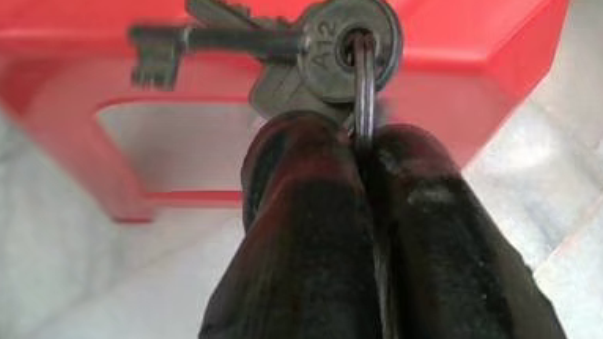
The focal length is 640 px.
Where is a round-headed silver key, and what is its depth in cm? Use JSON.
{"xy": [331, 22], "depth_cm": 10.7}
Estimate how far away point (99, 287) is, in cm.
65.1
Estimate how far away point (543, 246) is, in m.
0.70
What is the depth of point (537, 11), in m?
0.26
